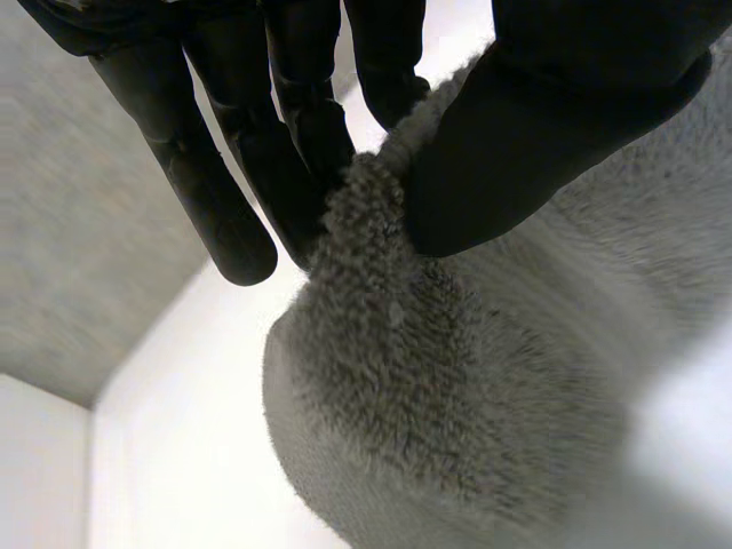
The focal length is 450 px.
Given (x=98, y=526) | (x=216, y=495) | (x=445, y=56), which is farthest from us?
(x=445, y=56)

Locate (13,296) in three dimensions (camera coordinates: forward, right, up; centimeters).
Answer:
(55.8, -44.4, -2.3)

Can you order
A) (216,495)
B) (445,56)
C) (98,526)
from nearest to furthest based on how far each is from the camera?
(216,495) → (98,526) → (445,56)

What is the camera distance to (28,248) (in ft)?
1.81

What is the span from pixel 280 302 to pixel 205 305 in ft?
0.55

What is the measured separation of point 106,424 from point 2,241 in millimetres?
256

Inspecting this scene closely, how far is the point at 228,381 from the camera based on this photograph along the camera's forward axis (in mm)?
432

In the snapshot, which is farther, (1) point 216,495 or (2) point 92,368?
(2) point 92,368

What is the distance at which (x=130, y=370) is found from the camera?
608 millimetres

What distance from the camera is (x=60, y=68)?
525mm

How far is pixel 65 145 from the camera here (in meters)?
0.55

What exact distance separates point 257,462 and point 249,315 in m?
0.18

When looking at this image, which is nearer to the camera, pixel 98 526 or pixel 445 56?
pixel 98 526

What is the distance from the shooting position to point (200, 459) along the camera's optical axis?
15.29 inches

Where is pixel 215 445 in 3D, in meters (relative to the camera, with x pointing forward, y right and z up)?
(0.386, -0.131, -0.145)

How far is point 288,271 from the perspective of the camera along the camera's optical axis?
1.596ft

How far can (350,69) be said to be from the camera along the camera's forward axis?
0.70 m

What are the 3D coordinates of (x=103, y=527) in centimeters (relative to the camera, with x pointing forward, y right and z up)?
(42.2, -25.0, -23.7)

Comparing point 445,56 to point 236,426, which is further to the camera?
point 445,56

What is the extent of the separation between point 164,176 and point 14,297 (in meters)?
0.24

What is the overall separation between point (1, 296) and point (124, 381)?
17.8 centimetres

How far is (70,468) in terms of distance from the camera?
0.49 m

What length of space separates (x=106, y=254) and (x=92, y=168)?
112 millimetres
